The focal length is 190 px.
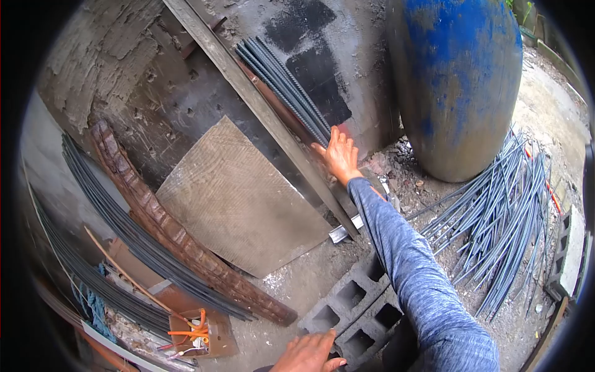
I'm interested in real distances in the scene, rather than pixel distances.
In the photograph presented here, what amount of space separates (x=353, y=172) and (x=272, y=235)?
1.280 feet

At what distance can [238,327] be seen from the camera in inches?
26.29

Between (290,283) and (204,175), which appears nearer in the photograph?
(204,175)

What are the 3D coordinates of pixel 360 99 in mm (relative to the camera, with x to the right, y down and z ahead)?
(196, -329, 641)

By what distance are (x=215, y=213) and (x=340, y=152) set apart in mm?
440

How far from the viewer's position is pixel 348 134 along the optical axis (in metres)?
0.737

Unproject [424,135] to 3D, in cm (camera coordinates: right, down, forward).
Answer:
(39.1, -17.3, 53.3)

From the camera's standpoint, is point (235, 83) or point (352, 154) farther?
point (352, 154)

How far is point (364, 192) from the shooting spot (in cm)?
40.4

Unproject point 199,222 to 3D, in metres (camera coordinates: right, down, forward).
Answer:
(-0.374, 0.123, 0.577)

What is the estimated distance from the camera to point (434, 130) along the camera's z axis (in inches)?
18.48

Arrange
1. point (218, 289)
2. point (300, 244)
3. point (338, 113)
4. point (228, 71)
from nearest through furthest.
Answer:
point (228, 71)
point (218, 289)
point (338, 113)
point (300, 244)

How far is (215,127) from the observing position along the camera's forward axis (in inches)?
17.67

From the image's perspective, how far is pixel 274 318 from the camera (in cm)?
56.5

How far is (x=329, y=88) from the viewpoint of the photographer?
22.35 inches

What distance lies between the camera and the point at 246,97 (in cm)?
34.4

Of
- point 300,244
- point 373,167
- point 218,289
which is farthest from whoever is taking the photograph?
point 373,167

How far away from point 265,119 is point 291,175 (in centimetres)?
34.4

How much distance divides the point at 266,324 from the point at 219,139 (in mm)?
749

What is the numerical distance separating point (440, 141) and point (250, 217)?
67.7 cm

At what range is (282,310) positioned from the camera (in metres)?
0.586

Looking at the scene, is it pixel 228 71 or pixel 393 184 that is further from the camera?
pixel 393 184

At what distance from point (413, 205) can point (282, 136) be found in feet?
1.990
